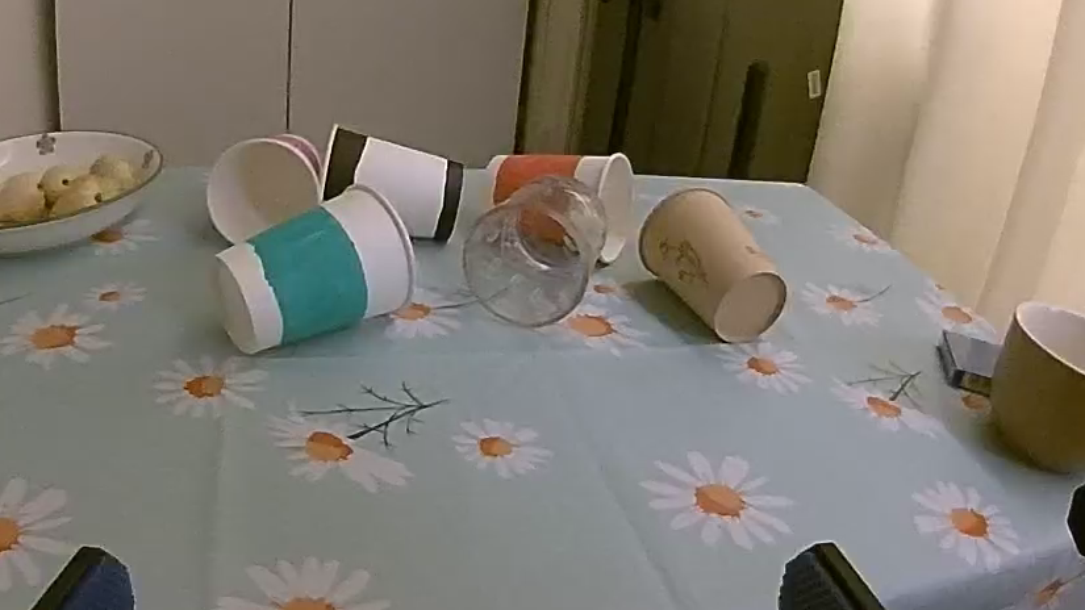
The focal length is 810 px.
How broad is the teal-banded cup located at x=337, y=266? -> 0.062 metres
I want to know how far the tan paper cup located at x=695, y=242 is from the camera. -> 0.471 metres
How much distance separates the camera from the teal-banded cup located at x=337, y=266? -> 0.400 metres
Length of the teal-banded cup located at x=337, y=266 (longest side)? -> 0.102 metres
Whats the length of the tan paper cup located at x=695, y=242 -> 0.103 metres
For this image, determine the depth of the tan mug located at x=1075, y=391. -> 0.332 metres
